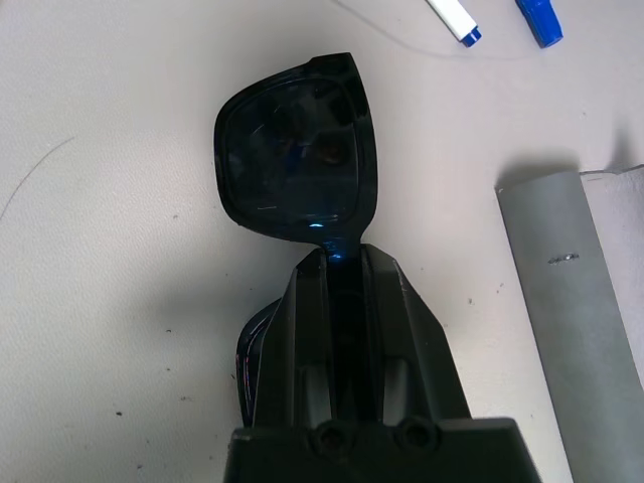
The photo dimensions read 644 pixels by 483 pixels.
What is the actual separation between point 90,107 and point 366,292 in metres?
0.11

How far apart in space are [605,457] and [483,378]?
0.05 meters

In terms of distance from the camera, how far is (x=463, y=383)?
0.527 feet

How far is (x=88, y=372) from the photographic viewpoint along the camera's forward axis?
117mm

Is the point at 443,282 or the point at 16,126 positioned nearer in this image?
the point at 16,126

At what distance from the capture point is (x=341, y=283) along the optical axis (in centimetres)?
12.1

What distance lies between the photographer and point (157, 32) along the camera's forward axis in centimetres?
14.3

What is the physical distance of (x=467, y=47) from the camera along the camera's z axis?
0.20 m

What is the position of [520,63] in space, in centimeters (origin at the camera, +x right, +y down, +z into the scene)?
(10.8, -9.4, 20.7)

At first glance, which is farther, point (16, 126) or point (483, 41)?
point (483, 41)

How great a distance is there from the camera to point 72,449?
11.2 centimetres

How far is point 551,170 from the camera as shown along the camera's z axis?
0.20 metres

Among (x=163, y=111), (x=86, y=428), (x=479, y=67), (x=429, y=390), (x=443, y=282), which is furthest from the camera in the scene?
(x=479, y=67)

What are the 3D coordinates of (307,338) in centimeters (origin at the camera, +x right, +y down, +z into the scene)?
(-0.2, 2.2, 9.0)

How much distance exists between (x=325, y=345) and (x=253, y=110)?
83 mm

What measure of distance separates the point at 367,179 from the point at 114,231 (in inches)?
3.26

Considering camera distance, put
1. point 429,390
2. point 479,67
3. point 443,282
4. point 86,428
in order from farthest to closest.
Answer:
point 479,67, point 443,282, point 86,428, point 429,390

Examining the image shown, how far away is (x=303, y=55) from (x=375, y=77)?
33 millimetres

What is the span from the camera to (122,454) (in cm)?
11.6

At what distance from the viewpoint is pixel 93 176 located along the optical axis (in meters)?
0.13

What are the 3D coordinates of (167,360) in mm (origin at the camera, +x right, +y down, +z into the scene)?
(-47, 38, 125)

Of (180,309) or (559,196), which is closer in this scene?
(180,309)

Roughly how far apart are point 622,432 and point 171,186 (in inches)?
7.56
